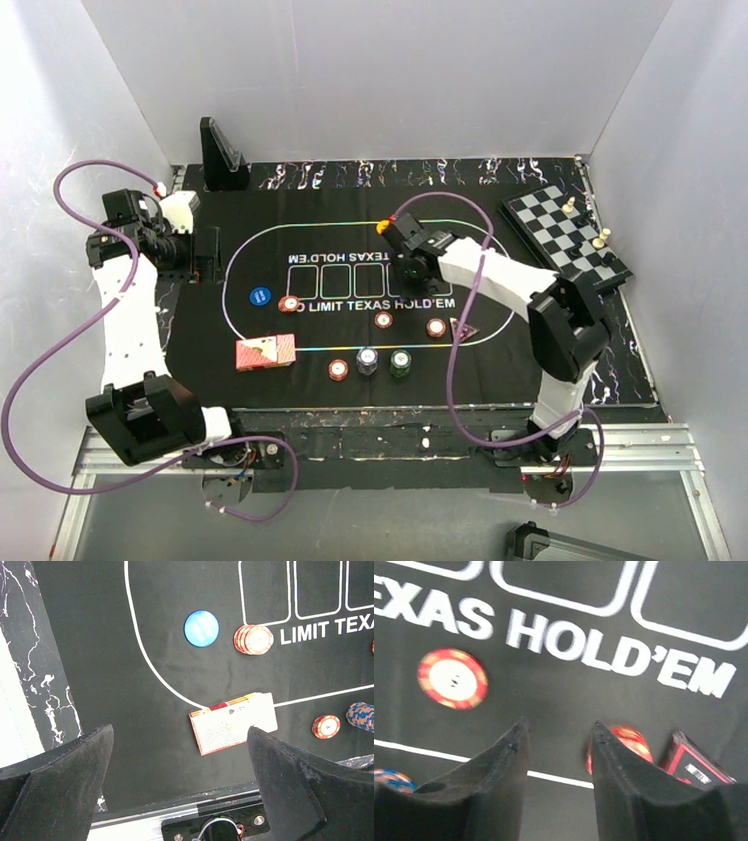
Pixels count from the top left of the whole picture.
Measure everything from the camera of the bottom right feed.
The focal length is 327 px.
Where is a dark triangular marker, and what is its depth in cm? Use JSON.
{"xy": [695, 761], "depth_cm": 22.3}
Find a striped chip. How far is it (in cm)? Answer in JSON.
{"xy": [453, 678], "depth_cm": 20.0}
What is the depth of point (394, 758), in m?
0.233
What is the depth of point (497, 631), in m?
0.189
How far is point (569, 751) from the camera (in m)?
0.229
